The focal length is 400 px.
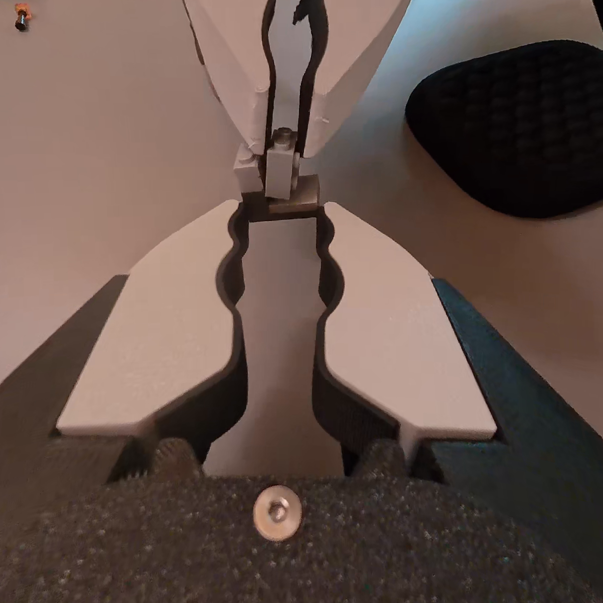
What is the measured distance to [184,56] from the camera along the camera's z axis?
260 millimetres

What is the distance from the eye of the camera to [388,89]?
0.268m

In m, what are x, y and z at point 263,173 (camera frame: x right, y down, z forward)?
(-0.012, -0.041, 0.121)

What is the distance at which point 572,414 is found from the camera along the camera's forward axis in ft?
0.237

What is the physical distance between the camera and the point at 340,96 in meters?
0.106

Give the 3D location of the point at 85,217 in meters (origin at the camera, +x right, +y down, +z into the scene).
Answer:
(-0.113, -0.046, 0.200)

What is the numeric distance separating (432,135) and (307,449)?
19.1 cm

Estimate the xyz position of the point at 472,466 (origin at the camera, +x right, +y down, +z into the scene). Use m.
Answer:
(0.024, 0.023, 0.064)

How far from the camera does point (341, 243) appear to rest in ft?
0.342

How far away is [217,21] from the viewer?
92mm

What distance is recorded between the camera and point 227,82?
10.2 cm

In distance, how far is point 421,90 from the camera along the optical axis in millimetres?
249

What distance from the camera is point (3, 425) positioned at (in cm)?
6.4

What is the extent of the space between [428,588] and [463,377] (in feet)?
0.114

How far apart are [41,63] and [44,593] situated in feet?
1.026

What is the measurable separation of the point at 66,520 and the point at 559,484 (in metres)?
0.065
